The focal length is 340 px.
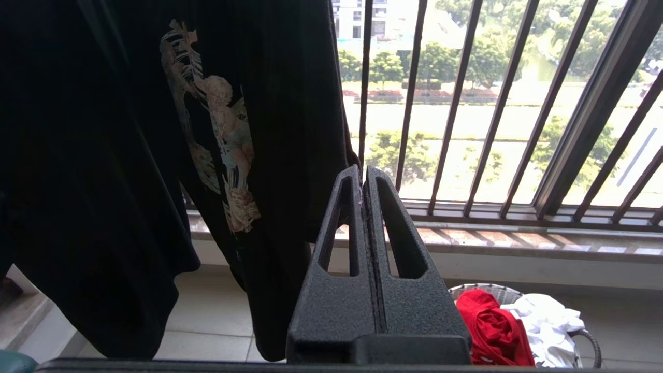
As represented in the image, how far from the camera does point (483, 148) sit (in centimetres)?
104.0

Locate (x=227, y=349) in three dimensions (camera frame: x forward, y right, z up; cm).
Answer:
(115.9, -35.5, -55.3)

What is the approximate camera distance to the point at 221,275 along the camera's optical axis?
4.519 ft

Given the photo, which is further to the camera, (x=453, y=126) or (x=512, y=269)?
(x=512, y=269)

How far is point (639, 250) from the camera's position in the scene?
109.2cm

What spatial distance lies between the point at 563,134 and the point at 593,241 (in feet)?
1.316

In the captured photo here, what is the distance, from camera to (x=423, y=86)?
941mm

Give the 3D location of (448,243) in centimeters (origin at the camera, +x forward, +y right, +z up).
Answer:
(113.9, 39.8, -18.2)

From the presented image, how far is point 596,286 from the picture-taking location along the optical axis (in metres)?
1.209

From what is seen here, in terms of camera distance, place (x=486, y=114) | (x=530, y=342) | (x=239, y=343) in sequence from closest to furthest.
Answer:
(x=530, y=342) < (x=486, y=114) < (x=239, y=343)

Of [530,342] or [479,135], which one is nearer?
[530,342]

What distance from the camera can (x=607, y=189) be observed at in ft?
3.672

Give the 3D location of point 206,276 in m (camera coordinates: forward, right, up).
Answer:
(1.374, -0.506, -0.355)

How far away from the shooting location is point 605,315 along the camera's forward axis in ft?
3.937

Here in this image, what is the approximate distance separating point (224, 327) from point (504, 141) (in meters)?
1.144

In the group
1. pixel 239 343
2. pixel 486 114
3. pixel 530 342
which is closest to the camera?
pixel 530 342

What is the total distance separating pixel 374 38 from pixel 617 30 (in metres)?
0.597

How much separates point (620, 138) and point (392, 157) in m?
0.663

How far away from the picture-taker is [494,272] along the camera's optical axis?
120.8 cm

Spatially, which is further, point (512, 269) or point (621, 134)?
point (512, 269)

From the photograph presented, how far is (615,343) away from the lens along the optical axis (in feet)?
3.710

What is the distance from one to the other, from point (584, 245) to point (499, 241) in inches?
10.71

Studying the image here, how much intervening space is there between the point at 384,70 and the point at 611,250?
3.121 ft
